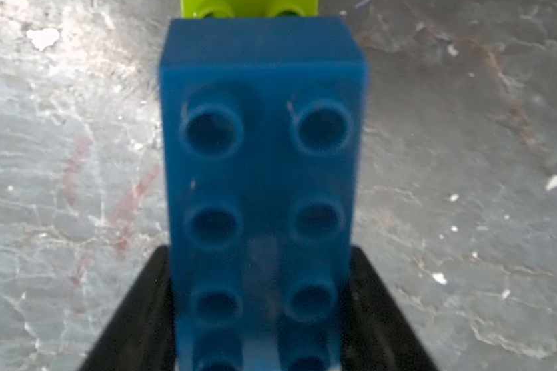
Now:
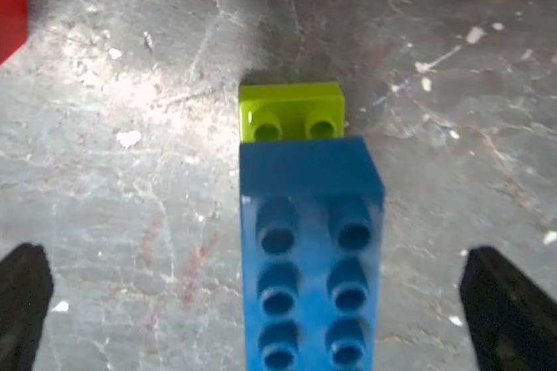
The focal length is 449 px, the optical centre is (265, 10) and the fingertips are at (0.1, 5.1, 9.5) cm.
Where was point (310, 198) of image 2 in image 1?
[263, 78]
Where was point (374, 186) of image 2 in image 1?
[352, 65]
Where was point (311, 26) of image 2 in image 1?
out of view
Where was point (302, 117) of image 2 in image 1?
[263, 7]
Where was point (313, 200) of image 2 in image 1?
[267, 81]
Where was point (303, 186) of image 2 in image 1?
[254, 63]
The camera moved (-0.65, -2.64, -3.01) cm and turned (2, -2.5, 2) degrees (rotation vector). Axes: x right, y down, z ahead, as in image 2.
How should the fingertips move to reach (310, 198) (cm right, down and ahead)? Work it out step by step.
Same point in image 1: (263, 78)
Lens distortion: small
With the camera's turn undone = (263, 78) rotated by (-2, 2.5, -2) degrees = (285, 94)
Parallax in y = 94 - 198 = -104 px
Pixels from centre = 94 - 10 = 84 px
Depth = (focal length * move down - pixels from centre * move ahead) / parallax = (449 * (-2.64) - 84 * (-3.01)) / (-104) = (-1185.36 - (-252.84)) / (-104) = -932.52 / (-104) = 9.0 cm
Right of the camera: about 0.9 cm
Down from the camera: about 3.5 cm
Offset = (right, down, depth) - fingertips = (0.9, 3.5, 9.0) - (0.1, 5.1, 9.5) = (0.8, -1.6, -0.5) cm
Between the fingers? maybe
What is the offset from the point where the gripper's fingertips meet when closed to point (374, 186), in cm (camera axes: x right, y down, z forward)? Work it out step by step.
Same point in image 1: (352, 65)
Lens distortion: small
With the camera's turn undone = (352, 65) rotated by (-2, 2.5, -2) degrees = (375, 78)
Parallax in y = 78 - 186 = -108 px
Pixels from centre = 78 - 10 = 68 px
Depth = (focal length * move down - pixels from centre * move ahead) / parallax = (449 * (-2.64) - 68 * (-3.01)) / (-108) = (-1185.36 - (-204.68)) / (-108) = -980.68 / (-108) = 9.1 cm
Right of the camera: about 2.2 cm
Down from the camera: about 3.4 cm
Offset = (right, down, depth) - fingertips = (2.2, 3.4, 9.1) - (0.1, 5.1, 9.5) = (2.1, -1.7, -0.4) cm
Between the fingers? maybe
